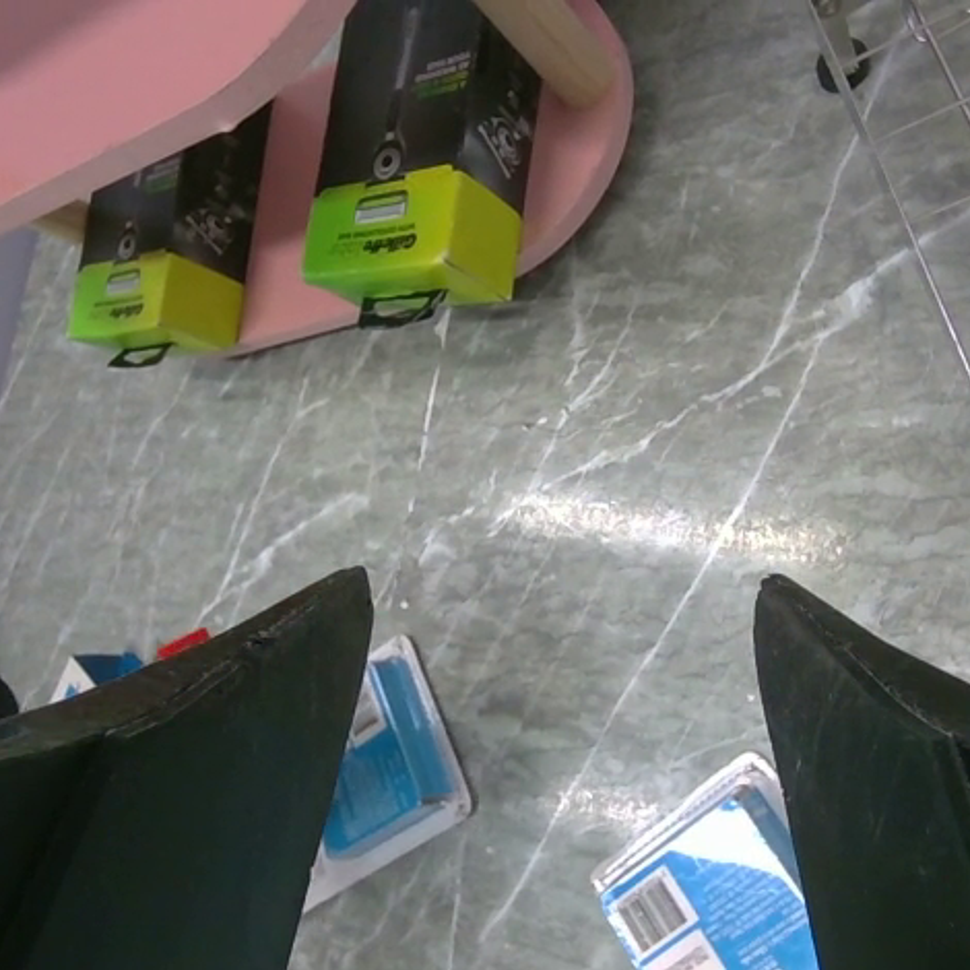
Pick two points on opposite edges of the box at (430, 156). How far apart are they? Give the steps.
Physical span ≈ 10.9 cm
Opposite edges: (324, 143), (527, 169)
Span in the image = √((527 - 324)² + (169 - 143)²) = 205 px
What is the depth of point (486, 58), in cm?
38.5
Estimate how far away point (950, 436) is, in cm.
32.9
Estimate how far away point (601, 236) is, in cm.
42.9
